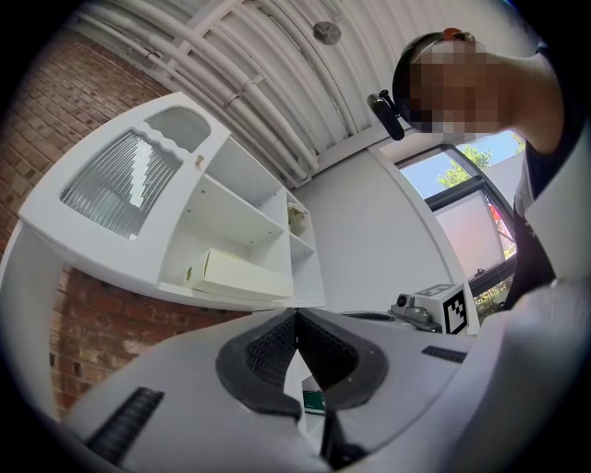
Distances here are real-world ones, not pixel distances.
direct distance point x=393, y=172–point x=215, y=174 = 60.5 inches
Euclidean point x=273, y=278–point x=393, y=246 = 40.0 inches
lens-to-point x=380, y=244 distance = 40.1 inches
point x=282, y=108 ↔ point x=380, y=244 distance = 67.8 inches
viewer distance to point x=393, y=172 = 45.5 inches
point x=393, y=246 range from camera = 37.5 inches
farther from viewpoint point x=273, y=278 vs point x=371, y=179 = Point x=371, y=179
